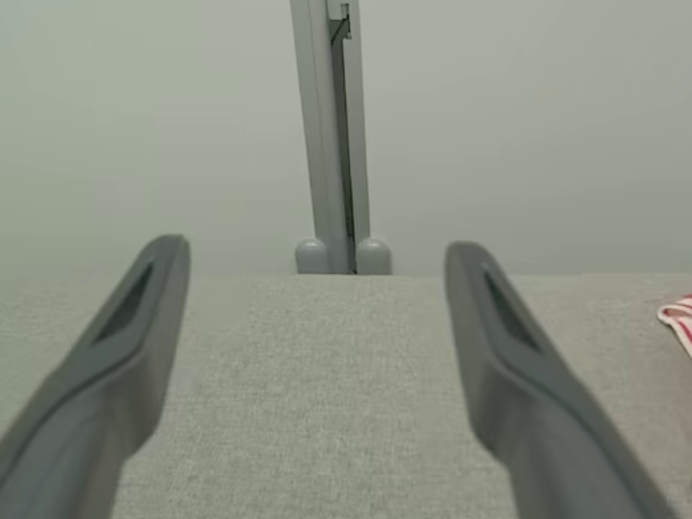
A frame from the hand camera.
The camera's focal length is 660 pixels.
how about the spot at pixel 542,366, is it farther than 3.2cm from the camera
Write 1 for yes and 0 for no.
1

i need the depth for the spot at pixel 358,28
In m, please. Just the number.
0.633

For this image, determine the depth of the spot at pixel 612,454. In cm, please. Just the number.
7.0

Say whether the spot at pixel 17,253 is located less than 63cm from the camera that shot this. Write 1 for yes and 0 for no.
0

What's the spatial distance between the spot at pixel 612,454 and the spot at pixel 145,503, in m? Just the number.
0.246

